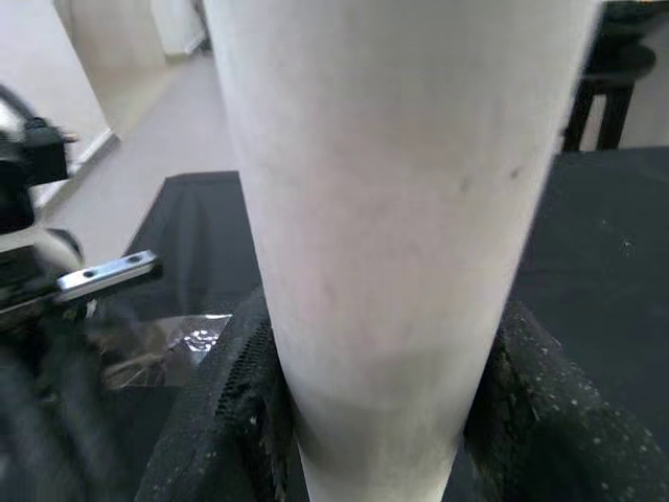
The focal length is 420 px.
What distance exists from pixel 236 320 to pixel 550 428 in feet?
0.166

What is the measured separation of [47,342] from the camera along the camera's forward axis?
0.173m

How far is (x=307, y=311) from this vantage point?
5.4 centimetres

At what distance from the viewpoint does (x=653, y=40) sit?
0.794 metres

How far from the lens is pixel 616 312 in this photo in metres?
0.312

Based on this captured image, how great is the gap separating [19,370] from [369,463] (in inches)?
6.40

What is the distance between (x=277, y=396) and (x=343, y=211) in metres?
0.034

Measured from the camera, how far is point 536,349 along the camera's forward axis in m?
0.064

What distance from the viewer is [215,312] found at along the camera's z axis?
34.4 centimetres

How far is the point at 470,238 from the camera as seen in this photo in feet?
0.166

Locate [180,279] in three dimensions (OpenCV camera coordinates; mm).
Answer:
(-140, 29, 375)

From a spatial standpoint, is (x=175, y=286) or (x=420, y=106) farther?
(x=175, y=286)

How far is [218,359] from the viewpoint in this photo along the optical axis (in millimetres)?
67

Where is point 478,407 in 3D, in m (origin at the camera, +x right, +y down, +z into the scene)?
(0.023, 0.027, 0.071)

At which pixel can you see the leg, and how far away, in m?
(387, 209), 0.048 m

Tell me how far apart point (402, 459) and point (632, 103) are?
997 mm

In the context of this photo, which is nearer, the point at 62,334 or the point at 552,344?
the point at 552,344

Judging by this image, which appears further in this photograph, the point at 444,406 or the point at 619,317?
the point at 619,317
